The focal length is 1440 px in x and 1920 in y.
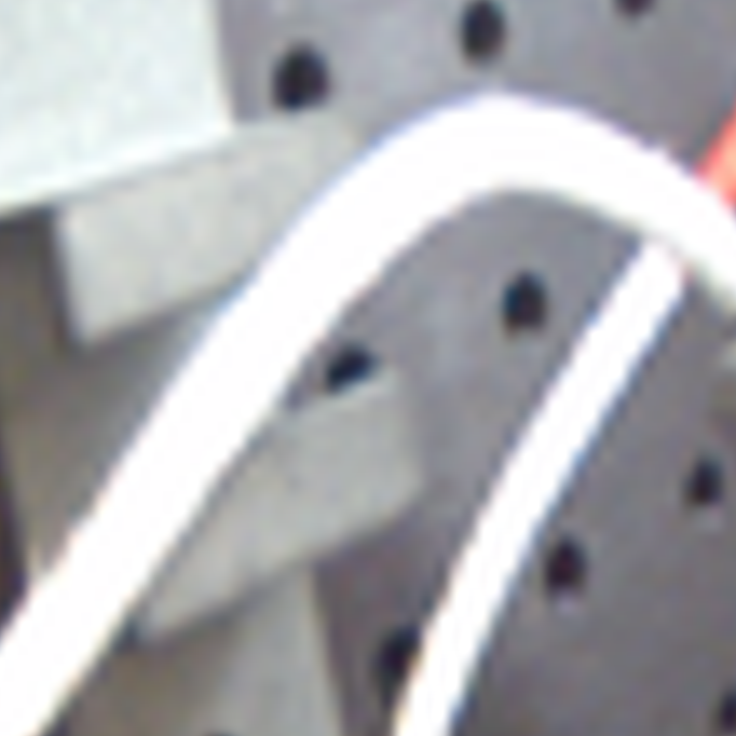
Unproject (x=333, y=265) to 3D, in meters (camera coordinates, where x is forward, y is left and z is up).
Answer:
(0.105, 0.002, 0.006)

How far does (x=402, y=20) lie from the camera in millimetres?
157

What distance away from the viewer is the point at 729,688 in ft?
0.61

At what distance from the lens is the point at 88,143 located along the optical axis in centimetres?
13.4

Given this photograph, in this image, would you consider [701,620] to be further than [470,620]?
Yes

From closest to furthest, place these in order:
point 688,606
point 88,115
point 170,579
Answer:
1. point 170,579
2. point 88,115
3. point 688,606

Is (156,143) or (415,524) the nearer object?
(156,143)

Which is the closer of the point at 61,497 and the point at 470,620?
the point at 61,497

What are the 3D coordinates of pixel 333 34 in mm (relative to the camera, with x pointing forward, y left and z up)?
(152, 4, 27)

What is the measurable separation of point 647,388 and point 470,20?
0.135 ft

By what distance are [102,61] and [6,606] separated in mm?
40

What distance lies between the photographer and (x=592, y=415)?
0.17 m

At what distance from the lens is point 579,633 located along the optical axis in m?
0.17

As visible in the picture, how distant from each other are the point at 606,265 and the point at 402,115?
32mm

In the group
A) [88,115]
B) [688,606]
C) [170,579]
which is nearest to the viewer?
[170,579]

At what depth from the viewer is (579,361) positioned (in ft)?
0.55

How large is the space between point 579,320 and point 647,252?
0.01m

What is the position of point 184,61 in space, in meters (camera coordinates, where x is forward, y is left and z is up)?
(0.139, 0.018, 0.023)

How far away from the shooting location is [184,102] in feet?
0.46

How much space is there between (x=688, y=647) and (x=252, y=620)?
66 millimetres

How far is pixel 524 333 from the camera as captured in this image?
17.1 centimetres

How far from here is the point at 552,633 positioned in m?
0.17
